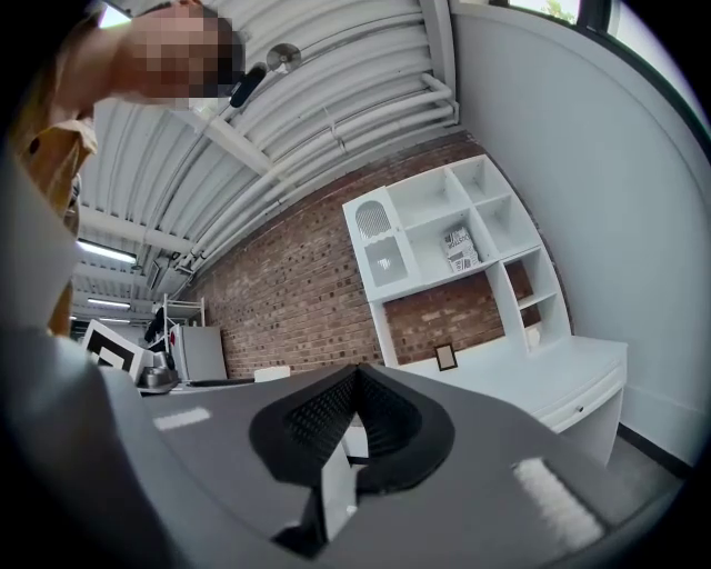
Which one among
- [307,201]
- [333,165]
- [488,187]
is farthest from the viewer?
[307,201]

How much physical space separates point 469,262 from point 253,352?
2072mm

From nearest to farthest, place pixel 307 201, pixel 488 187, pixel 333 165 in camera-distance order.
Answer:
1. pixel 488 187
2. pixel 333 165
3. pixel 307 201

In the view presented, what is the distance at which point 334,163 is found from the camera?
4.361ft

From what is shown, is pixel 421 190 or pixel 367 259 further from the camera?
pixel 421 190

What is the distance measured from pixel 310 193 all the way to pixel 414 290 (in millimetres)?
1441

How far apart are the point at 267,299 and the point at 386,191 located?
1457 millimetres

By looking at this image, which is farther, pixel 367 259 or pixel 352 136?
pixel 352 136

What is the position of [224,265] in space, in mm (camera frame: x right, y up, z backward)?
(-1905, 220, -2017)

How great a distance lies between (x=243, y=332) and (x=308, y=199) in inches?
64.43

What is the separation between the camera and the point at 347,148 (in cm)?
116.9

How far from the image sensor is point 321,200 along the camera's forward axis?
1.524 meters

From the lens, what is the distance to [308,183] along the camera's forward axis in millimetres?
1435

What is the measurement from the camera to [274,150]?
1.344 meters

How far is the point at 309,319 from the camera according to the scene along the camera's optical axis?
4.430 feet

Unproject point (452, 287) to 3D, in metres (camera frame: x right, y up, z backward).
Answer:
(0.613, -0.045, -1.008)

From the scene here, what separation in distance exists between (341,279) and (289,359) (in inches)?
34.31

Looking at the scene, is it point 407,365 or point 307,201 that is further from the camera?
point 307,201

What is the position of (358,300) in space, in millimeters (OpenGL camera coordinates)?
(-2, -149, -1228)

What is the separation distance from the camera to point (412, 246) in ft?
3.479

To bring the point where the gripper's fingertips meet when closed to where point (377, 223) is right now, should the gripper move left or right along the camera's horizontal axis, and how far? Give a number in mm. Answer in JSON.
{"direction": "right", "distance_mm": 113}

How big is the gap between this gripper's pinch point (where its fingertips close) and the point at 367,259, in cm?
82.2

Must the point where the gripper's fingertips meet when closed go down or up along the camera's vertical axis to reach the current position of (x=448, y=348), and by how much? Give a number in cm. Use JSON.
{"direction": "down", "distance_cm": 35.0}

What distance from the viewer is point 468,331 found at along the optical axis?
0.928 meters

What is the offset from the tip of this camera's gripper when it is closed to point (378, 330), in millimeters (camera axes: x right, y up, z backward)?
(109, -207, -737)

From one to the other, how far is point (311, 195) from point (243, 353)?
6.265ft

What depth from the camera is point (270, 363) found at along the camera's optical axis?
143.4 centimetres
